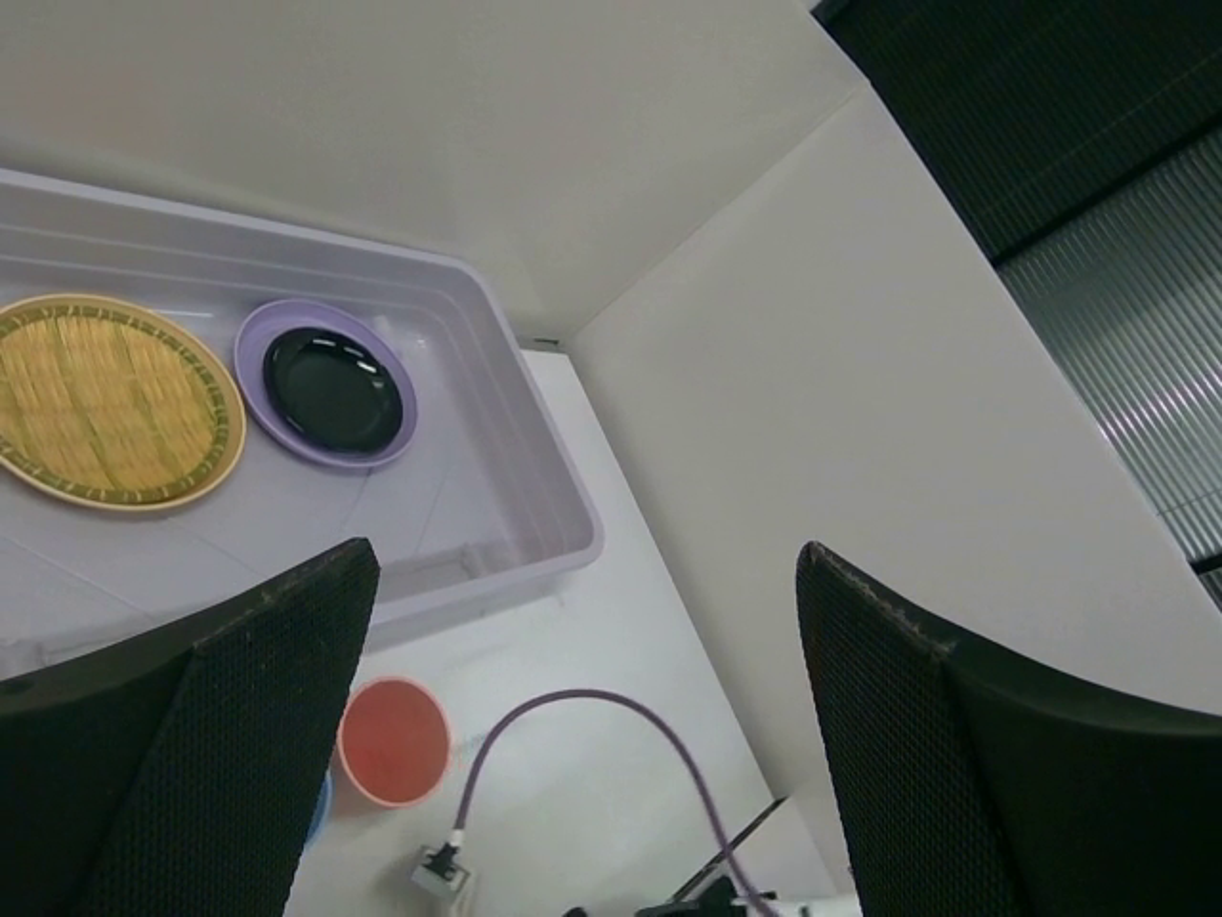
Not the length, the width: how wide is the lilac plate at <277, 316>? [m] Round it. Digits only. 0.20
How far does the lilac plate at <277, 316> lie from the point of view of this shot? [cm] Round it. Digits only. 76
